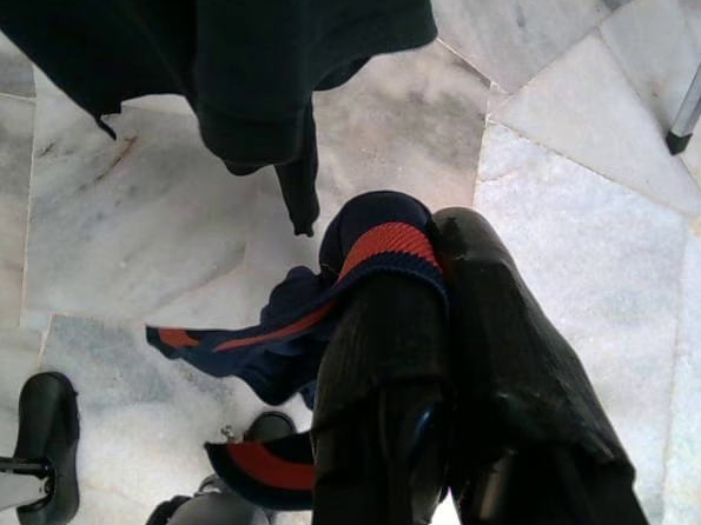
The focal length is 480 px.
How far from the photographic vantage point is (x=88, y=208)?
26.33 inches

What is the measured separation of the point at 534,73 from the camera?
730 millimetres

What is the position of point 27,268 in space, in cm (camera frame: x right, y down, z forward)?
(-44.5, 0.9, 65.3)

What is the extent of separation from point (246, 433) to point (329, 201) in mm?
335

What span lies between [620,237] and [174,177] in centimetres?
65.6

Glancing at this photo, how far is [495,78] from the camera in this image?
72.5 centimetres

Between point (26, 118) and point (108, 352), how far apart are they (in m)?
0.364

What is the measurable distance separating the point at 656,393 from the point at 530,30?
0.576 meters

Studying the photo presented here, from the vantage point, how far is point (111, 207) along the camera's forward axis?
67.0 cm

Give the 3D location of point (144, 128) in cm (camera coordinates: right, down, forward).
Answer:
(-29.9, -19.4, 68.8)

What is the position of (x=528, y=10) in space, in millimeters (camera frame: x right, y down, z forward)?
(282, -400, 746)

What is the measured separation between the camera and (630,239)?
703 millimetres

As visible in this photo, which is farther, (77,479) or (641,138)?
(641,138)

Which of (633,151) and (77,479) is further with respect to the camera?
(633,151)

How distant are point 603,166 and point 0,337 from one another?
0.890m

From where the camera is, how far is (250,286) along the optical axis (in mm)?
661

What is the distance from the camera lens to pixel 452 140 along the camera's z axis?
0.707 meters

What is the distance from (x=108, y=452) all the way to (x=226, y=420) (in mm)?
157

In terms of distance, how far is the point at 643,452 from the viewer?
2.187ft

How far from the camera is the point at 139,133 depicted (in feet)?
2.253
